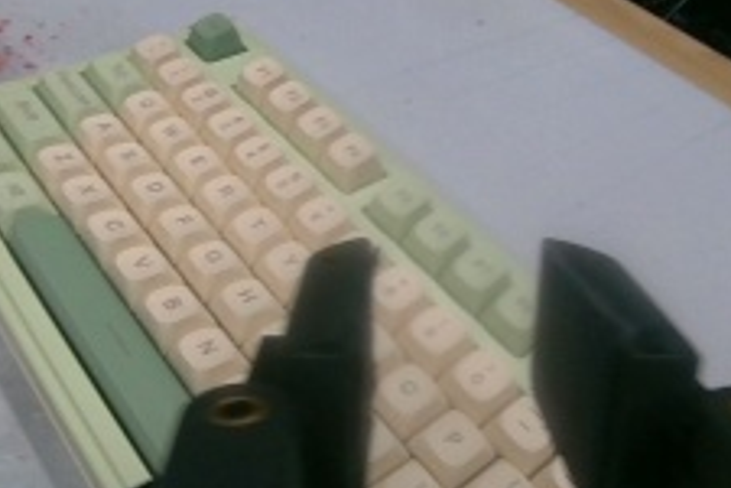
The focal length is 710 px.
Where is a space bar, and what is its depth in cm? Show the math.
Pixel: (125, 362)
Edges: (77, 349), (129, 316)
Span in the image = sqrt((129 - 77)**2 + (349 - 316)**2) = 62 px
Actual span ~ 1.6 cm
Distance from the camera = focal length * actual span / span in the image = 710 * 1.6 / 62 = 18.3 cm
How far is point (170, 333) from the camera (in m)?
0.20
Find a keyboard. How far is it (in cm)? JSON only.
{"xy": [144, 177], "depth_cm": 23.6}
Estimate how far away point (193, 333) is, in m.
0.20
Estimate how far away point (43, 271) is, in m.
0.21
